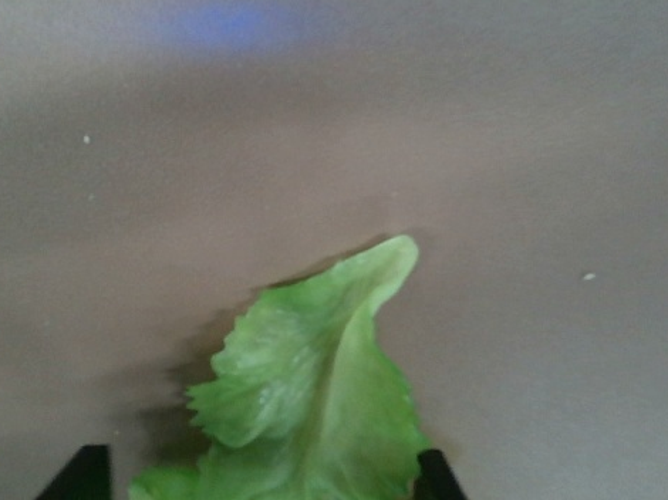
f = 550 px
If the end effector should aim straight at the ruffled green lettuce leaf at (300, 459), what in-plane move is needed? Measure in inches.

Go 0.4 inches to the right and 0.2 inches up.

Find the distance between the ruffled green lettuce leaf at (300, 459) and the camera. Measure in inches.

I'd estimate 6.0 inches.

